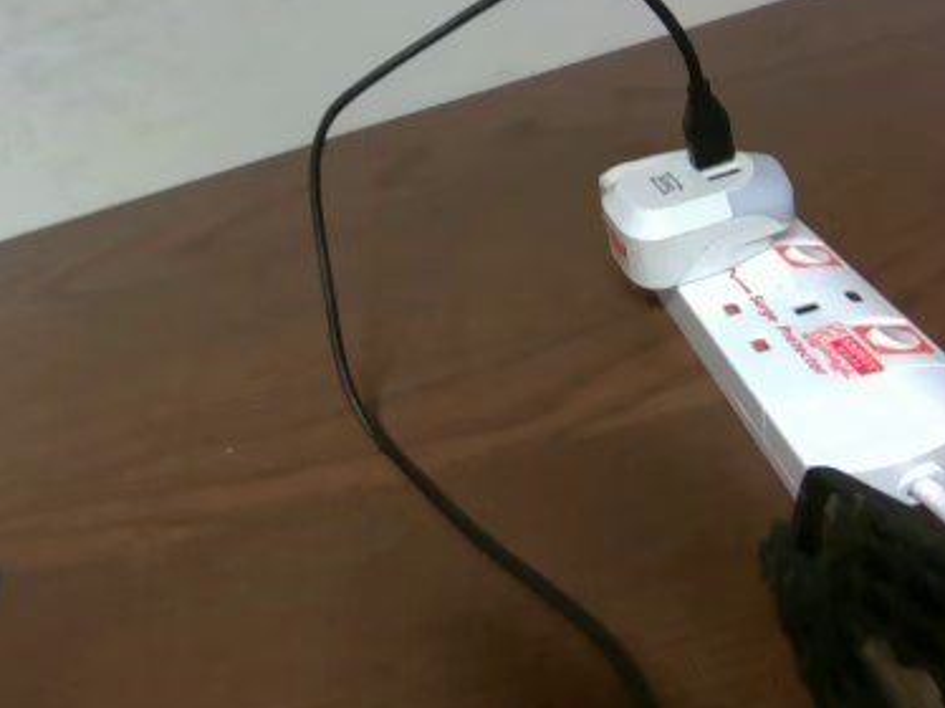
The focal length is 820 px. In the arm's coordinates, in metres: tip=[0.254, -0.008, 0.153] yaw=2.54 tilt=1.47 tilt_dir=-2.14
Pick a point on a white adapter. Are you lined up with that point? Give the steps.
White adapter: pixel (691, 216)
Going straight down, the gripper lands: below the picture
Gap right in the picture ≈ 0.103 m
Gap up in the picture ≈ 0.217 m
Picture right, in the arm's axes = (cos(yaw), sin(yaw)) = (cos(2.54), sin(2.54)) = (-0.824, 0.566)
Picture up, in the arm's axes = (-sin(yaw), cos(yaw)) = (-0.566, -0.824)
Move = gap right * picture right + gap up * picture up = 0.103 * (-0.824, 0.566) + 0.217 * (-0.566, -0.824) = (-0.208, -0.121) m
Goal = tip + move = (0.254, -0.008) + (-0.208, -0.121) = (0.046, -0.129) m
Distance to move = sqrt((-0.208)^2 + (-0.121)^2) = 0.241 m
Lined up (within 0.02 m)? 0.241 >= 0.02, so no
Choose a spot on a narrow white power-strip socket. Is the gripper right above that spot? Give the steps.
Narrow white power-strip socket: pixel (852, 398)
Going straight down, the gripper lands: below the picture
Gap right in the picture ≈ 0.123 m
Gap up in the picture ≈ 0.135 m
Picture right, in the arm's axes = (cos(yaw), sin(yaw)) = (cos(2.54), sin(2.54)) = (-0.824, 0.566)
Picture up, in the arm's axes = (-sin(yaw), cos(yaw)) = (-0.566, -0.824)
Move = gap right * picture right + gap up * picture up = 0.123 * (-0.824, 0.566) + 0.135 * (-0.566, -0.824) = (-0.178, -0.042) m
Goal = tip + move = (0.254, -0.008) + (-0.178, -0.042) = (0.076, -0.050) m
Distance to move = sqrt((-0.178)^2 + (-0.042)^2) = 0.183 m
Lined up (within 0.02 m)? 0.183 >= 0.02, so no
